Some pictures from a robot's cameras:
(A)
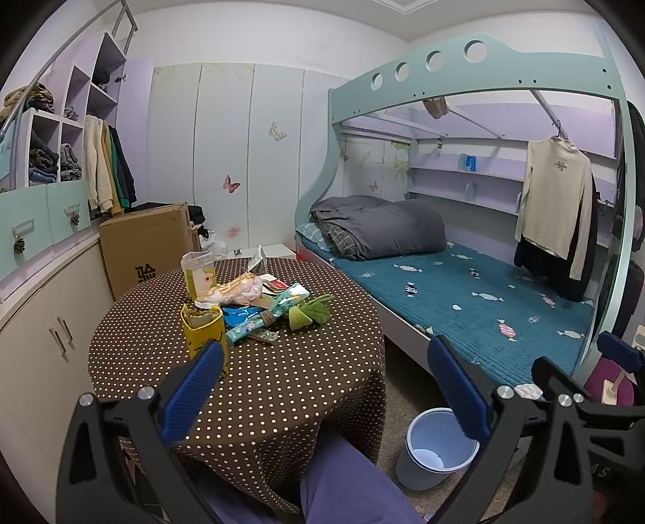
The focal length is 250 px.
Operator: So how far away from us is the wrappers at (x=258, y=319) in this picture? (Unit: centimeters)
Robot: 36.3 cm.
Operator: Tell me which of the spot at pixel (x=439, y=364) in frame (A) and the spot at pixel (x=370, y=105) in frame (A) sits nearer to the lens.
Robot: The spot at pixel (x=439, y=364) in frame (A).
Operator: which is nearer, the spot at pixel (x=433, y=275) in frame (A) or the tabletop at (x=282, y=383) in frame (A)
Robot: The tabletop at (x=282, y=383) in frame (A).
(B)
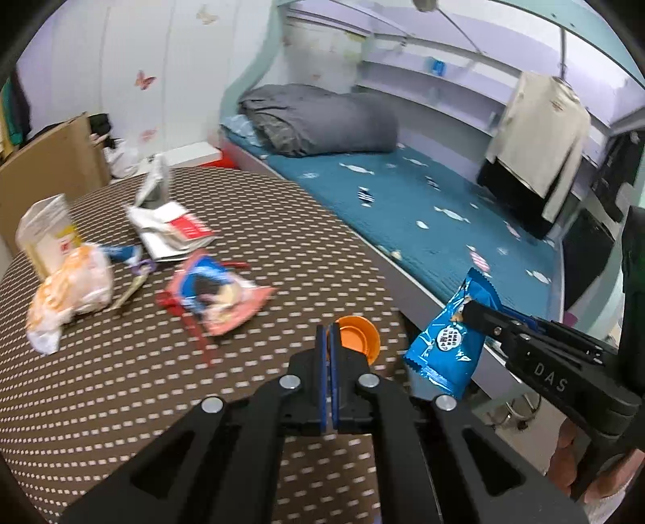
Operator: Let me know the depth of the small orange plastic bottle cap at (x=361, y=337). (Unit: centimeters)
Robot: 13.6 cm.
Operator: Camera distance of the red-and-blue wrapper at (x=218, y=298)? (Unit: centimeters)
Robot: 17.3 cm.
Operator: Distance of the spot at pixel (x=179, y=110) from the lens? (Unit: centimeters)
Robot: 105.5 cm.
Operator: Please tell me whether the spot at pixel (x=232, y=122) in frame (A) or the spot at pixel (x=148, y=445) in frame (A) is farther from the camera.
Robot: The spot at pixel (x=232, y=122) in frame (A).
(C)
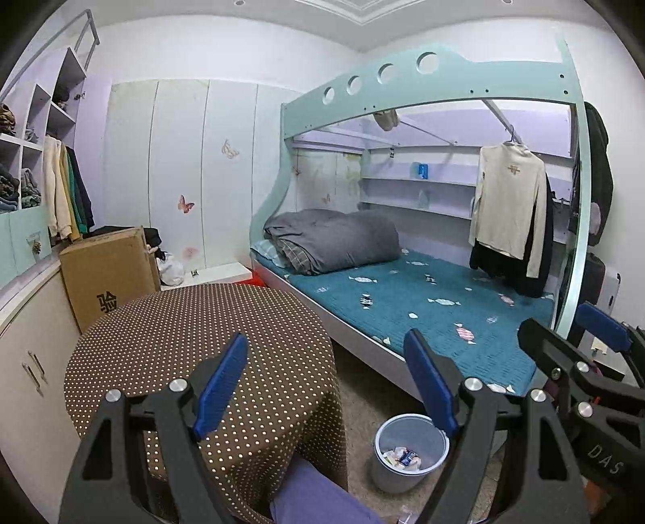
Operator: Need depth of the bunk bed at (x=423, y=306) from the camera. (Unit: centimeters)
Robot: 113.8 cm.
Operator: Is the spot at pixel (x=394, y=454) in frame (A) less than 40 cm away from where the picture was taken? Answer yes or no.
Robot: No.
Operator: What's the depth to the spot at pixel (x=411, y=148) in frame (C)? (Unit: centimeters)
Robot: 188.6 cm.
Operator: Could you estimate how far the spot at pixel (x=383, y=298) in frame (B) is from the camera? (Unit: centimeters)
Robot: 22.4 cm.
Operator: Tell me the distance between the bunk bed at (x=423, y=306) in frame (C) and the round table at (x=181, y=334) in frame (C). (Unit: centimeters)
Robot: 104.8 cm.
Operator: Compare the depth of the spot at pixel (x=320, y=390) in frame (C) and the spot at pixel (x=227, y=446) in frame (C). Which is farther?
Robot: The spot at pixel (x=320, y=390) in frame (C).
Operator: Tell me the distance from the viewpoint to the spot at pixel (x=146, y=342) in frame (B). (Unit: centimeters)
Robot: 15.1 cm.
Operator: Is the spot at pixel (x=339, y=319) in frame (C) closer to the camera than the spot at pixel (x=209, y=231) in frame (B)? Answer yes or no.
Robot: No.
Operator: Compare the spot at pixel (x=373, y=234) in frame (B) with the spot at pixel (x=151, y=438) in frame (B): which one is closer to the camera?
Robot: The spot at pixel (x=151, y=438) in frame (B).
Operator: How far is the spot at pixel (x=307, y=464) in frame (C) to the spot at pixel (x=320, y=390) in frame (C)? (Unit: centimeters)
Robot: 19.4 cm.
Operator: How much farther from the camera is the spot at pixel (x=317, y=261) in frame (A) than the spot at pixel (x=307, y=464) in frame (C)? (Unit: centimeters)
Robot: 129.1 cm.
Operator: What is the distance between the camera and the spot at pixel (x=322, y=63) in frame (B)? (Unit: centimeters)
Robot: 138.5 cm.
